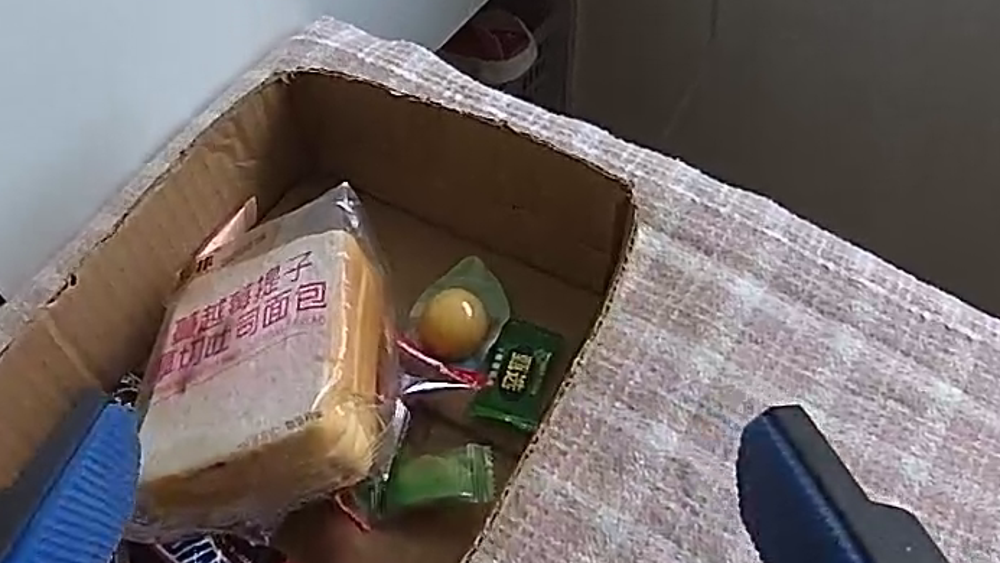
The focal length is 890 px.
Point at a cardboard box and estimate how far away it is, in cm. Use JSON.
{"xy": [452, 184], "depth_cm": 36.6}
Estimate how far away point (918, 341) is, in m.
0.329
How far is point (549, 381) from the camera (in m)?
0.327
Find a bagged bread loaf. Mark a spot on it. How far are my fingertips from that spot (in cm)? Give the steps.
Where the fingertips would meet: at (436, 422), depth ≈ 12.9 cm
Bagged bread loaf: at (276, 373), depth ≈ 26.4 cm
Forward = object depth - fingertip depth = 26.4 - 12.9 = 13.5 cm
Right of the fingertips ≈ -4.8 cm
Down from the fingertips ≈ 2.3 cm
Straight-line distance = √(forward² + right² + down²) = √(13.5² + (-4.8)² + 2.3²) = 14.5 cm
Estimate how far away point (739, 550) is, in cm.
28.4
